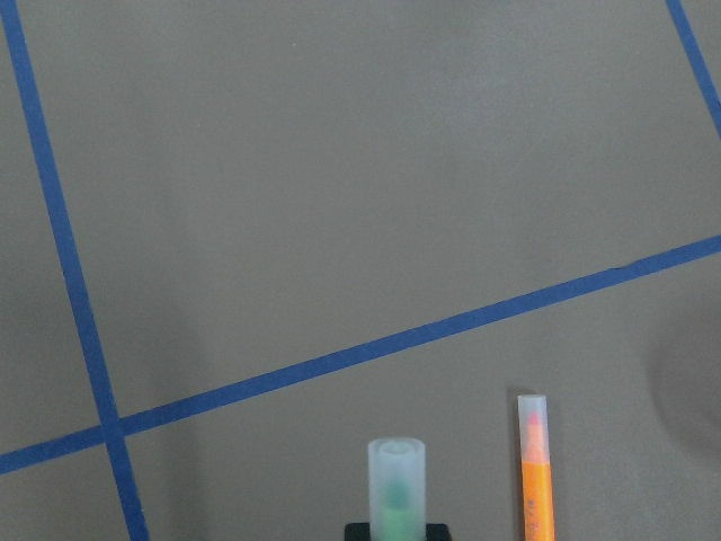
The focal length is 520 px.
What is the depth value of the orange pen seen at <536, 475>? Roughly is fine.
about 29 centimetres
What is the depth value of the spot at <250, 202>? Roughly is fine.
about 30 centimetres
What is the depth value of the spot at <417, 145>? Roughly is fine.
about 31 centimetres
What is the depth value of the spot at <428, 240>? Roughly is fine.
about 31 centimetres
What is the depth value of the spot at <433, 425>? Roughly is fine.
about 30 centimetres
